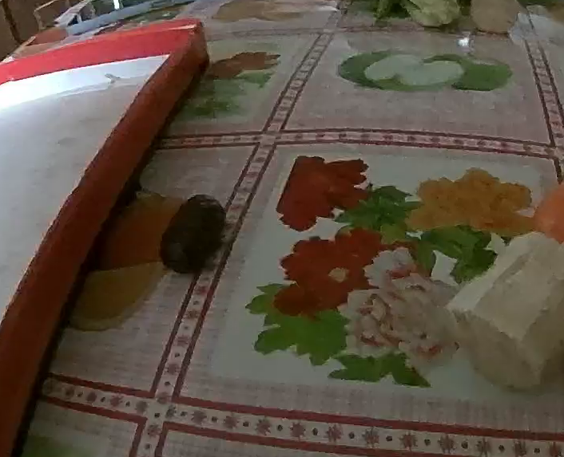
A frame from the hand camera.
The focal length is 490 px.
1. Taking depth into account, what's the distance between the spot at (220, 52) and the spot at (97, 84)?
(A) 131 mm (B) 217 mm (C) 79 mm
C
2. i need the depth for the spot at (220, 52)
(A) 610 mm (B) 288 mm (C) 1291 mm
B
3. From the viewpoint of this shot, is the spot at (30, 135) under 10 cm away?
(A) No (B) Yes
A
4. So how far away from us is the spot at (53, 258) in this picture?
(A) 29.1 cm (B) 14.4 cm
B
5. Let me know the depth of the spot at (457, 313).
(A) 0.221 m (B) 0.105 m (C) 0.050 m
B
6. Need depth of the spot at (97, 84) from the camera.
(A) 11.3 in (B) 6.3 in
A
